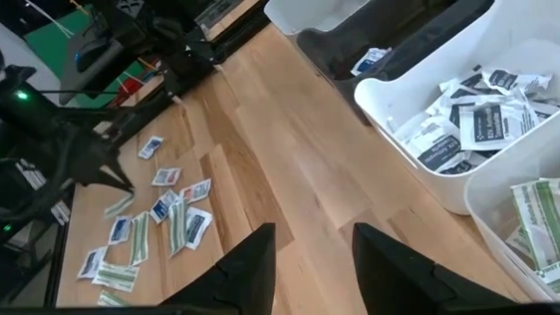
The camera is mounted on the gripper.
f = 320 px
Query: Against the green-striped packet at pixel <139, 257>, is the white bin at pixel <533, 35> nearer to or farther from the camera? Reply closer or farther.
Result: closer
Query: To reach where the green-striped packet at pixel <139, 257> sits, must the green-and-white packet at pixel <546, 197> move closer to the camera or farther from the camera?
Result: farther
Query: With the white bin at pixel <533, 35> as the goal, is the required motion of the green-striped packet at pixel <139, 257> to the left or to the right in the image?
Result: right
Query: Assuming the white bin at pixel <533, 35> stays put, should the green-and-white packet at pixel <546, 197> be carried down or up in the picture to reach it?
Result: up
Query: In this photo, with respect to the green-striped packet at pixel <139, 257>, does the green-and-white packet at pixel <546, 197> appear left or right?
Result: right
